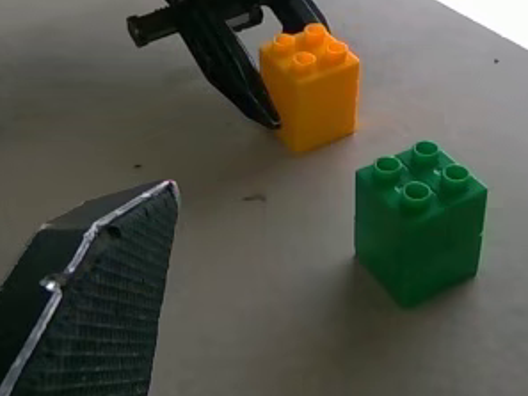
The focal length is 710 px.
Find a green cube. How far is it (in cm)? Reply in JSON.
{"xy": [420, 203], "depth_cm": 20.4}
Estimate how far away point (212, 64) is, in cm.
29.2
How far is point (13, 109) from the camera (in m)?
0.311
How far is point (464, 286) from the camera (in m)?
0.227
